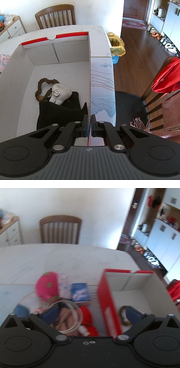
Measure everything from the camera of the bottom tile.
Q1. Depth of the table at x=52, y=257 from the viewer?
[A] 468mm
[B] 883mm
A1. [A] 468mm

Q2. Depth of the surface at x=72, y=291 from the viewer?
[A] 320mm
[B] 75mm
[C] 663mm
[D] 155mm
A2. [A] 320mm

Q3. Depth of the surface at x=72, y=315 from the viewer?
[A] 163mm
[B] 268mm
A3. [B] 268mm

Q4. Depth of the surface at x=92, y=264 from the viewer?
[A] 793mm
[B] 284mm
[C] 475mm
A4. [C] 475mm

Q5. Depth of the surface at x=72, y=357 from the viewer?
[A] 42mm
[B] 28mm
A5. [A] 42mm

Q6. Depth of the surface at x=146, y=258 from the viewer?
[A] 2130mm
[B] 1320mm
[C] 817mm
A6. [A] 2130mm

